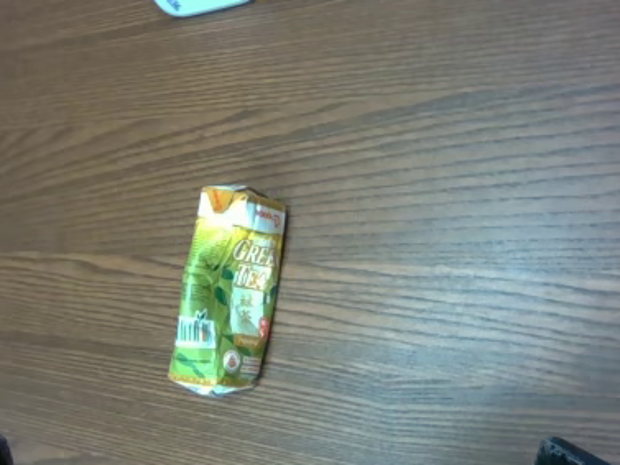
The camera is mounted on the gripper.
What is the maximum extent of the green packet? Approx. 5.3 inches.
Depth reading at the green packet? Approx. 13.9 inches.
